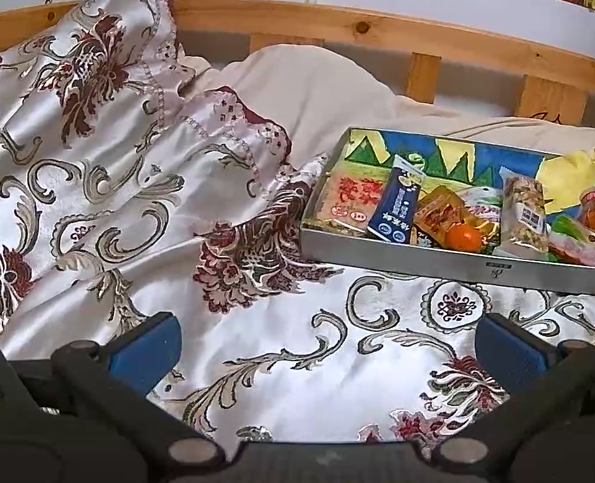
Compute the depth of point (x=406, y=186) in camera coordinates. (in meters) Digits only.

0.49

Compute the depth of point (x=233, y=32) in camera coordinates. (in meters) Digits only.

0.69

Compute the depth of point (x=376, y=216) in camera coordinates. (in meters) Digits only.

0.43

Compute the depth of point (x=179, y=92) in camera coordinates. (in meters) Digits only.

0.58

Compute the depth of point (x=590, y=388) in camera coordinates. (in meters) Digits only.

0.08

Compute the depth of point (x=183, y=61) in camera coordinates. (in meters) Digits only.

0.64

